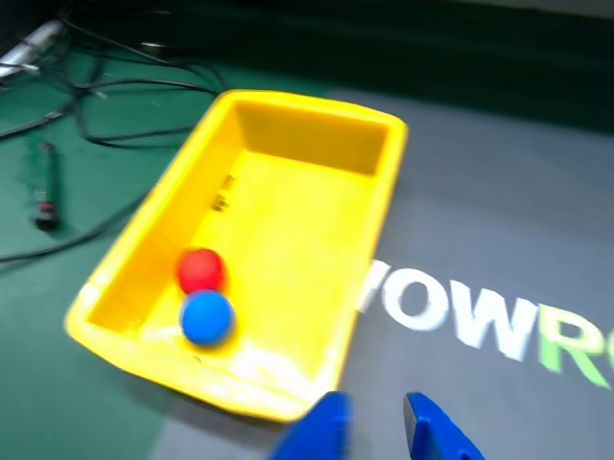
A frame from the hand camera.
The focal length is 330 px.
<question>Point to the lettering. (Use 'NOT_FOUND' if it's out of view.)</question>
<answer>(460, 312)</answer>
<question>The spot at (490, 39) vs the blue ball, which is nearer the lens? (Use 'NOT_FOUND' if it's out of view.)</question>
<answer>the blue ball</answer>
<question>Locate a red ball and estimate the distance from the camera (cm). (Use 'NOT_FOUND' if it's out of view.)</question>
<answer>(201, 269), 22.4 centimetres</answer>
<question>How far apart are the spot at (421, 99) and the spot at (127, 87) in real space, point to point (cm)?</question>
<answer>31.3 centimetres</answer>
